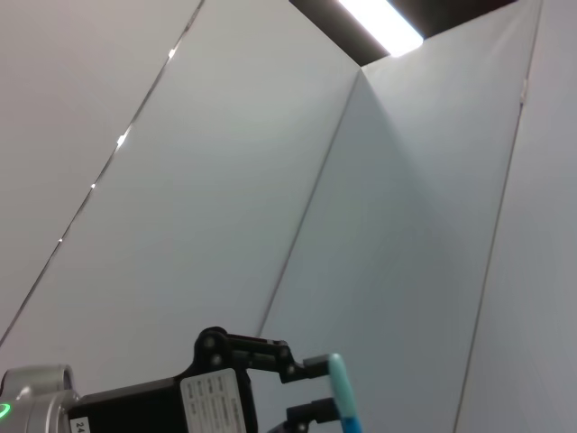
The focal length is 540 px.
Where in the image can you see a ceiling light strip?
(379,22)

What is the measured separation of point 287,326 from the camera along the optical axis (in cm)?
91.1

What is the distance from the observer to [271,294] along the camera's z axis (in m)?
0.975

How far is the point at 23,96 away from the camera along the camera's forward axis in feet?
2.555

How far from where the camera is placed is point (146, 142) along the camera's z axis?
881mm

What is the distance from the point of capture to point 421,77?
979 mm

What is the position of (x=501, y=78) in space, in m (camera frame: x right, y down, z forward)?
(0.308, -0.209, 0.821)

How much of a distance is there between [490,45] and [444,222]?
0.317 meters

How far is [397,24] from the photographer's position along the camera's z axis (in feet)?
9.696

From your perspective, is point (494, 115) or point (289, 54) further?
point (289, 54)

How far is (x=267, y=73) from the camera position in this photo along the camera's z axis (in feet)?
3.387

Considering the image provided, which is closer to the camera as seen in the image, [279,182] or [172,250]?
[172,250]

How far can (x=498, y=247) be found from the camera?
2.232ft

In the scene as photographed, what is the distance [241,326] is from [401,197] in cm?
34.5

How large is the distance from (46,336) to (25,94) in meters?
0.341

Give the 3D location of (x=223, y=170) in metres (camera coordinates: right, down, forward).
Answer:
(-0.125, -0.082, 0.954)

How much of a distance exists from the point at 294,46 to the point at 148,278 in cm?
53.7
